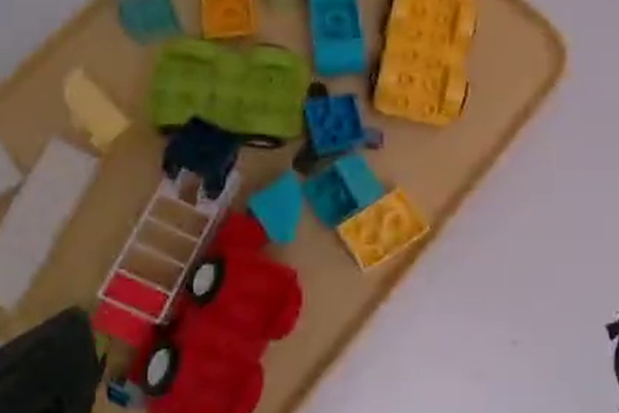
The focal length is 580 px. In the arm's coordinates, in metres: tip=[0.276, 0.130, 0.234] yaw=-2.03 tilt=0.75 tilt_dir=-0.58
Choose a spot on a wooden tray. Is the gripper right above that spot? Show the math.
Wooden tray: pixel (526, 123)
Going straight down, the gripper lands at: (308, 310)
Error right in the image ≈ 0.147 m
Error up in the image ≈ 0.122 m
Image right, in the arm's axes = (cos(yaw), sin(yaw)) = (cos(-2.03), sin(-2.03)) = (-0.443, -0.896)
Image up, in the arm's axes = (-sin(yaw), cos(yaw)) = (0.896, -0.443)
Move = error right · image right + error up · image up = 0.147 · (-0.443, -0.896) + 0.122 · (0.896, -0.443) = (0.044, -0.186) m
Goal = tip + move = (0.276, 0.130) + (0.044, -0.186) = (0.320, -0.056) m
Distance to move = √(0.044² + (-0.186)²) = 0.191 m
Lined up (within 0.02 m)? 0.191 ≥ 0.02, so no
